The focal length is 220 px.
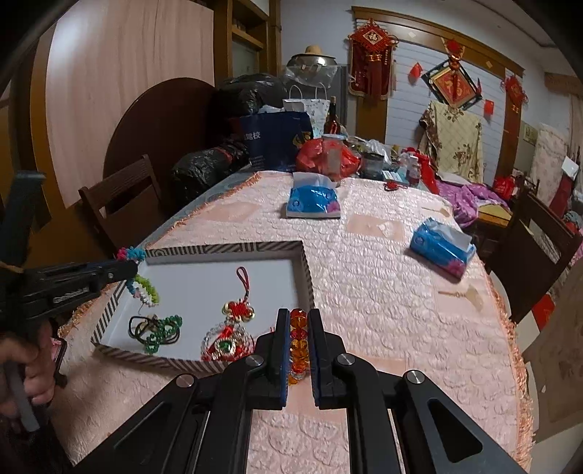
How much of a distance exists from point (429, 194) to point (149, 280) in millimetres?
877

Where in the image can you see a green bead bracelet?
(164, 329)

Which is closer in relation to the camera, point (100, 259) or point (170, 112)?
point (100, 259)

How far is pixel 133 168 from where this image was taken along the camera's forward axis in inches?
27.68

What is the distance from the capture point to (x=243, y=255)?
1.321 ft

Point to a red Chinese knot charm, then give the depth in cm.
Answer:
[239, 309], 31.2 cm

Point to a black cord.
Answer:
(136, 326)

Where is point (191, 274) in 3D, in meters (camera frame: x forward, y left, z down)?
(0.380, 0.184, 0.026)

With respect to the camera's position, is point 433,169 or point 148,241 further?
point 433,169

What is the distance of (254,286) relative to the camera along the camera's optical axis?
0.358m

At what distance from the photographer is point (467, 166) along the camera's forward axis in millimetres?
2000

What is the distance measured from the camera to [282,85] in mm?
1173

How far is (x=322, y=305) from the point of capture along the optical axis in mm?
325

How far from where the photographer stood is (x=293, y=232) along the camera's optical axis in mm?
489

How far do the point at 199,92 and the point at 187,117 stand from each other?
0.762 ft

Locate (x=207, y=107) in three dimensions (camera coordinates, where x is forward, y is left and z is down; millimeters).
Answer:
(1164, 566, -1010)

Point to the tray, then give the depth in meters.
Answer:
[308,277], 0.329 meters

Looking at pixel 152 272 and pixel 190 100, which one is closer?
pixel 152 272

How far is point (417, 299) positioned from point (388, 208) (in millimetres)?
351

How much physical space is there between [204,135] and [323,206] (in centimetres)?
117.0

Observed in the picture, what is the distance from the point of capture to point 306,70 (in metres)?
1.389
